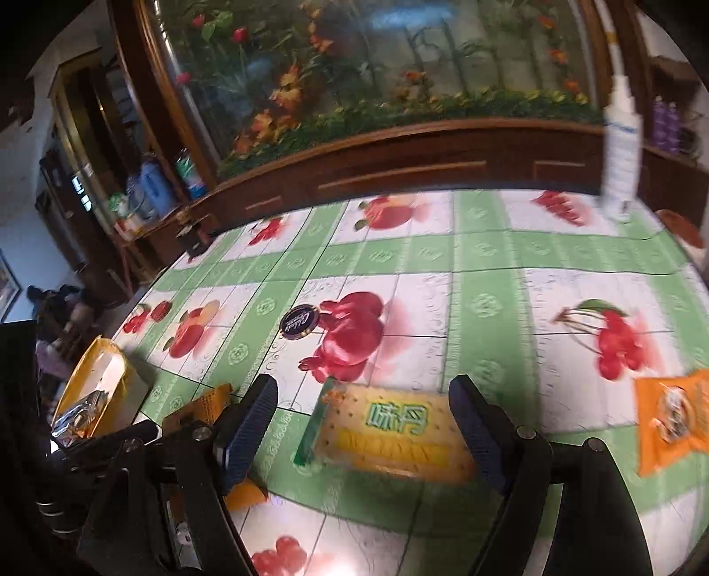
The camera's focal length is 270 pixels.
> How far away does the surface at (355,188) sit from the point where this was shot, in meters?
Close to 1.020 meters.
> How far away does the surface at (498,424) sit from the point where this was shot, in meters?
Close to 0.074 meters.
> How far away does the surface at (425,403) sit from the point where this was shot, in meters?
Close to 0.132 meters.
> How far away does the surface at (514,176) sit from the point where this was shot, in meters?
Close to 0.815 meters.
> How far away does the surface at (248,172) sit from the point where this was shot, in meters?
Close to 1.062 meters.
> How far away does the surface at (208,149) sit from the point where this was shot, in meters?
Close to 1.043 meters.
